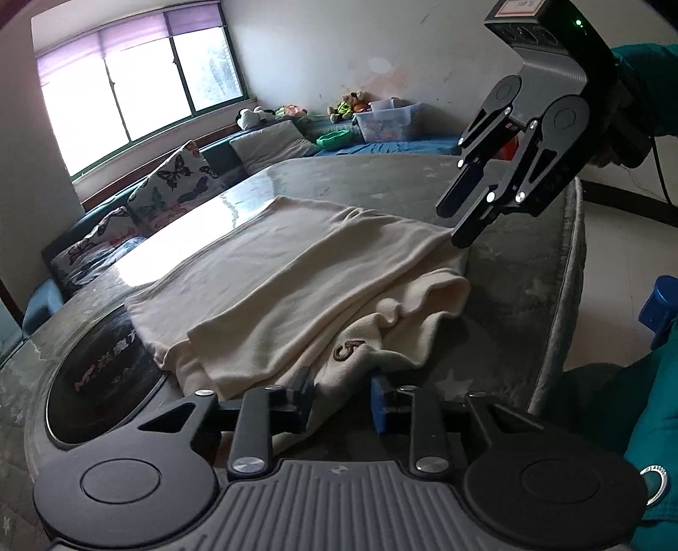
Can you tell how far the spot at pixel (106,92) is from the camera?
1707 millimeters.
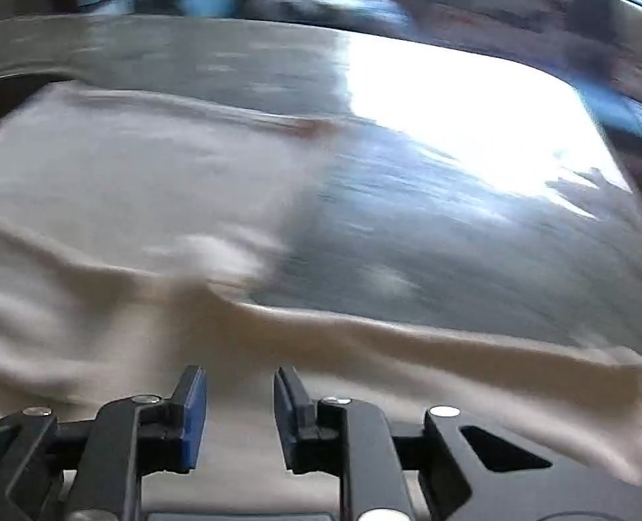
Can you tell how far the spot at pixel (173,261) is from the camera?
252 millimeters.
